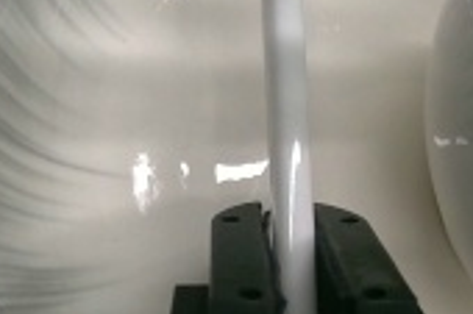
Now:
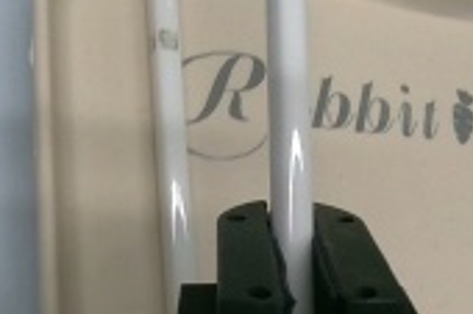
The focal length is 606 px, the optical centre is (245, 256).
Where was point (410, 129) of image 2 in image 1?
out of view
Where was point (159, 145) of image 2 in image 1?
out of view
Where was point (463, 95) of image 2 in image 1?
out of view
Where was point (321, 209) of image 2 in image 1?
on the gripper
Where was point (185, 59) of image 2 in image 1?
out of view
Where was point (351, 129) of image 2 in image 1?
out of view
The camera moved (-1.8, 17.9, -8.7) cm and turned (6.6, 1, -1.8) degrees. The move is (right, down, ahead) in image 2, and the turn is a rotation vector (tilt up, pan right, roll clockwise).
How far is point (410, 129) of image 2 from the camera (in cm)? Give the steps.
In image 1: out of view, so can't triangulate
Depth by eye ≈ 17.3 cm
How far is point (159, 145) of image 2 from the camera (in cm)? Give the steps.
In image 1: out of view, so can't triangulate
Depth by eye ≈ 13.8 cm
